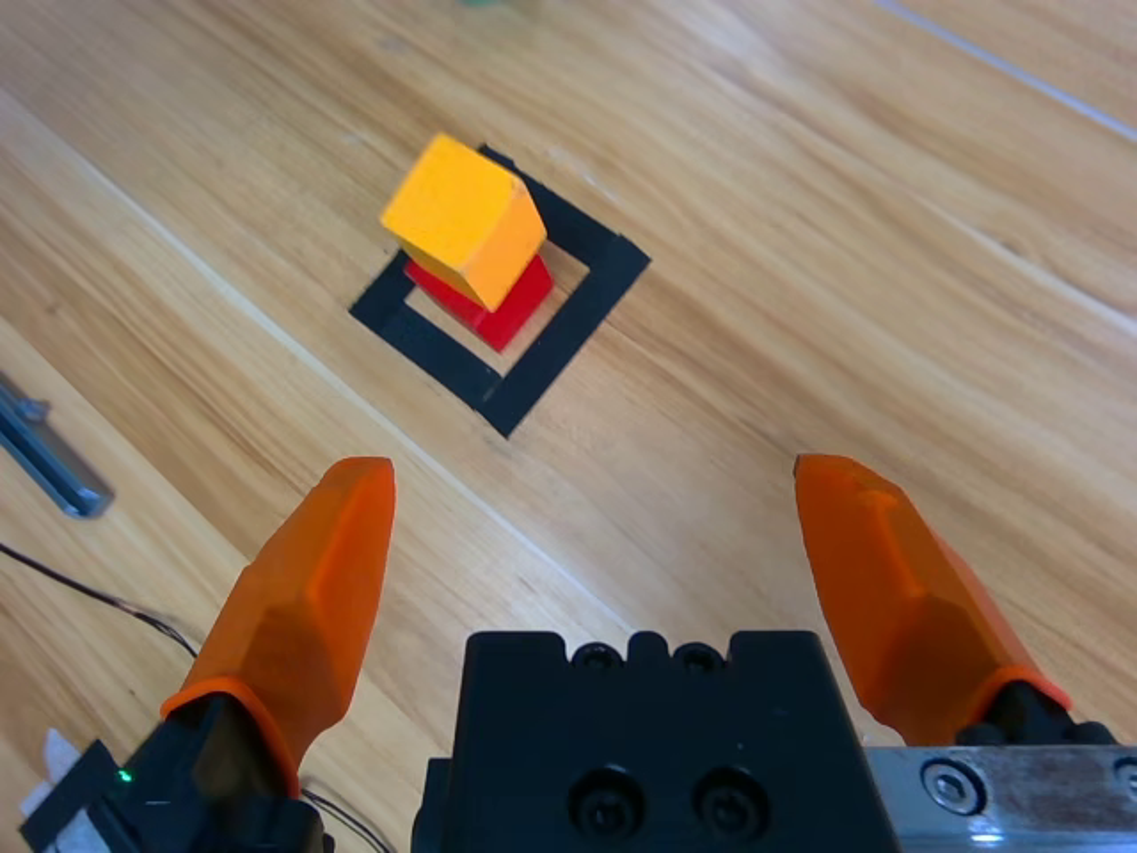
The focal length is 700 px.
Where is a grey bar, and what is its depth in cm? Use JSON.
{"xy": [45, 454], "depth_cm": 33.2}
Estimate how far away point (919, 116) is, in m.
0.297
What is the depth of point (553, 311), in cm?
31.4
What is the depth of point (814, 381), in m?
0.289
